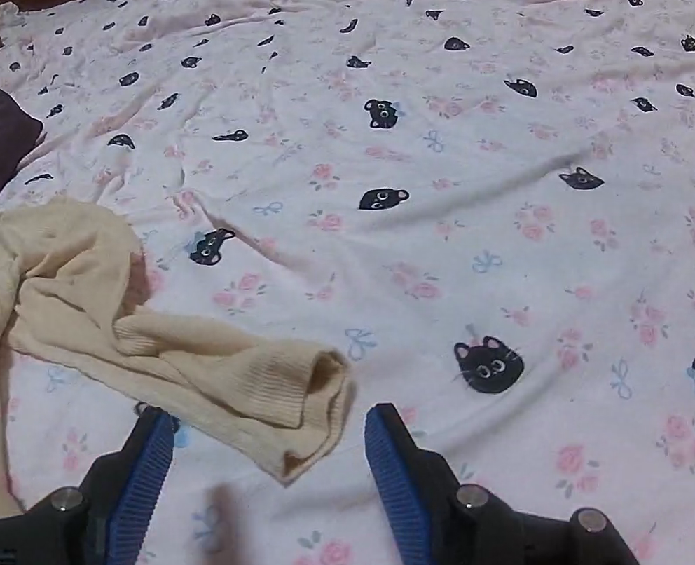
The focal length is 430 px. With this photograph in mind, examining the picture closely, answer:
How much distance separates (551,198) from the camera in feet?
0.794

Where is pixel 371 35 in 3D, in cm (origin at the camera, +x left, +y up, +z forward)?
(-4.2, 30.2, 46.8)

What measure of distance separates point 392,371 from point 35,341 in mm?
197

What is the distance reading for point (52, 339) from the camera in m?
0.195

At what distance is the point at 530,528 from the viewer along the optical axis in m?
0.071

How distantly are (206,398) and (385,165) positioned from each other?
0.191m

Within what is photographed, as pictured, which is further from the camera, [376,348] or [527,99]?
[527,99]

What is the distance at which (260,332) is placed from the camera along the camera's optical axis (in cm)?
18.9

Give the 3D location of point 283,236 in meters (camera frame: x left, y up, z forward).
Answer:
(0.034, 0.025, 0.230)

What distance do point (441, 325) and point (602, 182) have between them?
171 millimetres

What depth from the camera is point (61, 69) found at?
72.8 centimetres

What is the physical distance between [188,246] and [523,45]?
16.52 inches

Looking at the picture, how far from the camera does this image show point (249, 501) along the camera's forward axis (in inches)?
5.56

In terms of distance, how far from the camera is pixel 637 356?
6.57 inches

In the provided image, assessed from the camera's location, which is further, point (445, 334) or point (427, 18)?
point (427, 18)

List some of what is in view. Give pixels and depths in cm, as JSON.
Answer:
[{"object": "sweater", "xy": [54, 278], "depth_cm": 23.0}]

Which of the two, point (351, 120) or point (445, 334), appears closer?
point (445, 334)

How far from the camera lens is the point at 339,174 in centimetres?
27.9
